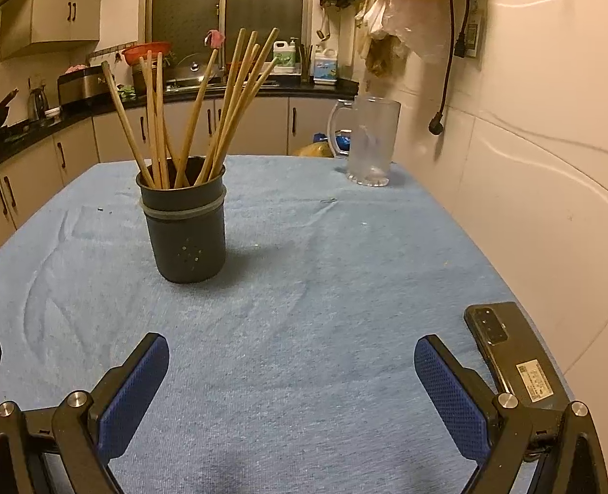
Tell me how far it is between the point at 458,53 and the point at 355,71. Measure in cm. 98.7
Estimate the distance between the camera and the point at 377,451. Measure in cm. 15.3
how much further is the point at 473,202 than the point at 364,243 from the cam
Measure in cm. 19.9
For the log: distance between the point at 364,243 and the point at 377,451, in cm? 24.0
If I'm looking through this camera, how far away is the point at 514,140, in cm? 40.5
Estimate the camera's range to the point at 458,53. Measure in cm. 48.4
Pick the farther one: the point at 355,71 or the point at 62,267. point at 355,71
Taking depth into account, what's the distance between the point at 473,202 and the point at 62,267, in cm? 71.2
